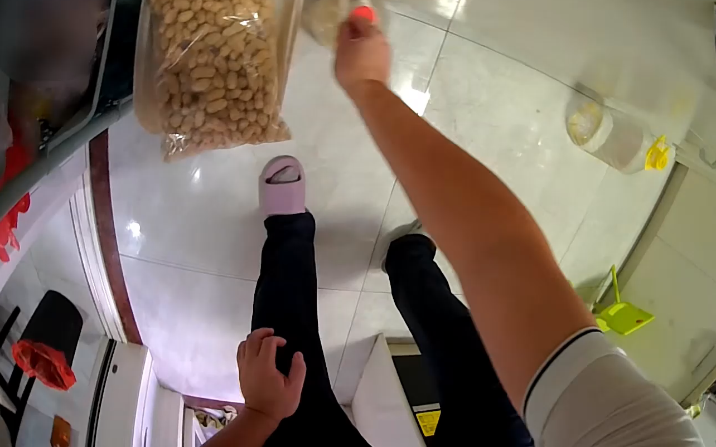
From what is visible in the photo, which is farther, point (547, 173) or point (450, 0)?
point (547, 173)

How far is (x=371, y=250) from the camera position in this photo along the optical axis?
99.7 centimetres

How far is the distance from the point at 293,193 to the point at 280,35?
1.446 feet

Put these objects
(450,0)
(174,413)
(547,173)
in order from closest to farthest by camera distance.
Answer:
(450,0) < (547,173) < (174,413)

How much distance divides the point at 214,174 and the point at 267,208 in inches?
6.50

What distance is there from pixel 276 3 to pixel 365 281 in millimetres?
827

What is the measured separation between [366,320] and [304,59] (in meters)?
0.85

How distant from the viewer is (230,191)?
2.736 feet

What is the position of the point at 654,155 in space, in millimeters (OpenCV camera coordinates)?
(741, -152, 615)

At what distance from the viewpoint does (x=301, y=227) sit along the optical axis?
2.696ft

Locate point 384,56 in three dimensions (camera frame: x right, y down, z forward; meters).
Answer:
(0.027, -0.204, 0.385)

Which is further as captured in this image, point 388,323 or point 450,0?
point 388,323

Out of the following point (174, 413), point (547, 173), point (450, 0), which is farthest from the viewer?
point (174, 413)

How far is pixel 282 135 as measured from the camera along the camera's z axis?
0.48 m

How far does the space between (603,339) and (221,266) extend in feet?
3.01

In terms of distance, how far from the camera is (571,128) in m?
0.86

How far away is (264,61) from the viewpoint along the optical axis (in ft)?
1.35

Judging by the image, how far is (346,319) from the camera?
45.67 inches

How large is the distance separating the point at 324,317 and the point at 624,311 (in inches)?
48.48

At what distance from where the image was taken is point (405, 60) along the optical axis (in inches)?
29.14

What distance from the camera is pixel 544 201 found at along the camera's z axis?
1.02 m

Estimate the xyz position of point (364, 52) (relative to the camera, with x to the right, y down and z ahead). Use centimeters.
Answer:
(0.1, -20.3, 37.7)
